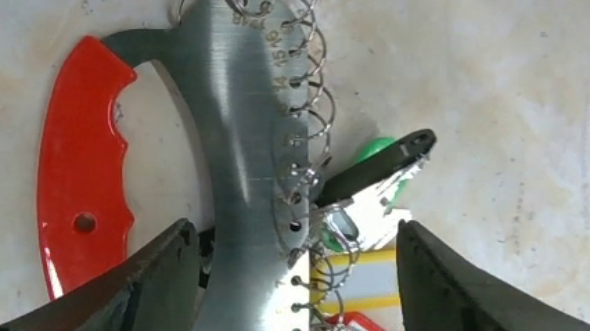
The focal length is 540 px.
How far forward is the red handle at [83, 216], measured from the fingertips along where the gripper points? 1.6 centimeters.
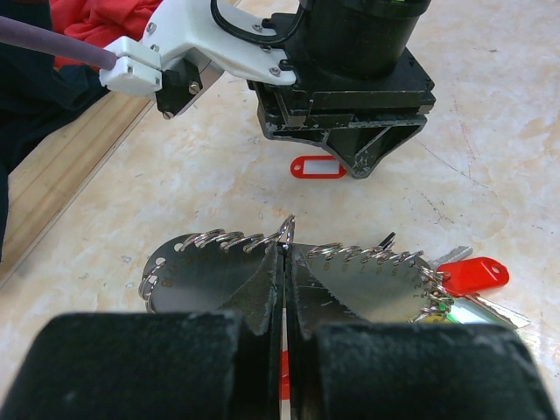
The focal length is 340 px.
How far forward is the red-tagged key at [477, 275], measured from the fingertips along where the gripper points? 2.3 centimeters.
